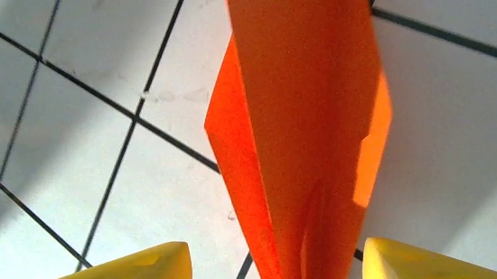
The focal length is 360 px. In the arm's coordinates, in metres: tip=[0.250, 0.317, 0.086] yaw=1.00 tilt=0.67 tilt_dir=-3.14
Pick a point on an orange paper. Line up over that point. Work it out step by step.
Orange paper: at (298, 119)
Going straight down, the gripper lands at: (332, 220)
Error right in the picture: about -0.008 m
Error up in the picture: about 0.041 m
Picture right, in the arm's axes = (cos(yaw), sin(yaw)) = (cos(1.00), sin(1.00)) = (0.540, 0.841)
Picture up, in the arm's axes = (-sin(yaw), cos(yaw)) = (-0.841, 0.540)
Move = error right * picture right + error up * picture up = -0.008 * (0.540, 0.841) + 0.041 * (-0.841, 0.540) = (-0.039, 0.015) m
Goal = tip + move = (0.250, 0.317) + (-0.039, 0.015) = (0.211, 0.332) m
Length of the move = sqrt((-0.039)^2 + 0.015^2) = 0.042 m
Lined up before the move (within 0.02 m)? 0.042 >= 0.02, so no
